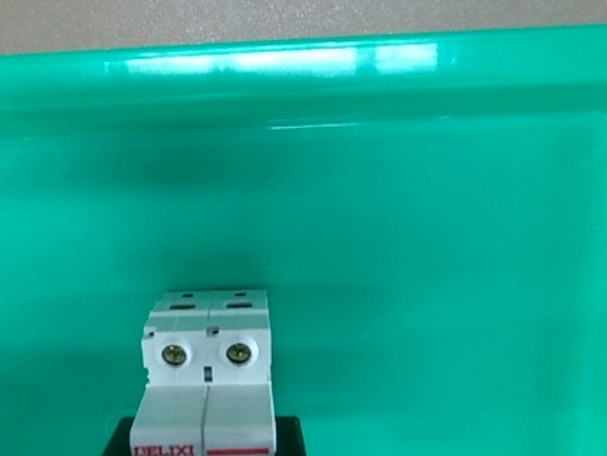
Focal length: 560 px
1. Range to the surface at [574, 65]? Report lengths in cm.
Along the camera's viewing axis, the surface at [574, 65] is 16.5 cm out.
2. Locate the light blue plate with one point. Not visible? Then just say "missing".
missing
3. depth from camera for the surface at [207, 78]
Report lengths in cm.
From the lens, the surface at [207, 78] is about 15.6 cm away.
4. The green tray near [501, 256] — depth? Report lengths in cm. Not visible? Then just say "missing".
The picture puts the green tray near [501, 256] at a depth of 19.8 cm.
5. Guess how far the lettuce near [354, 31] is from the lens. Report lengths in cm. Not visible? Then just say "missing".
missing
